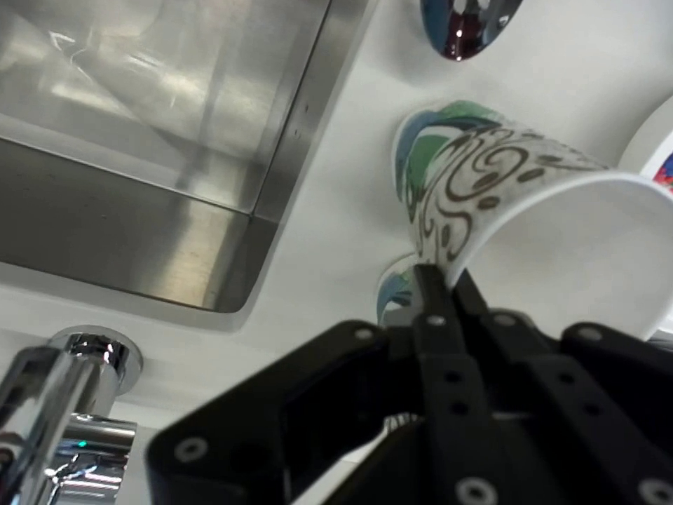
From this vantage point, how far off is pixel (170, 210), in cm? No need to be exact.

The camera is 42 centimetres from pixel (170, 210).

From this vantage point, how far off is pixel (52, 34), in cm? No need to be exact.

Around 38 centimetres.

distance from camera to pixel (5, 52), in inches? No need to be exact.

That's 15 inches.

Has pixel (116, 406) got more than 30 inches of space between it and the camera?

No.

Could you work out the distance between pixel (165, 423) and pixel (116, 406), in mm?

Just about 34 millimetres.

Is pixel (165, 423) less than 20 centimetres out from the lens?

No.

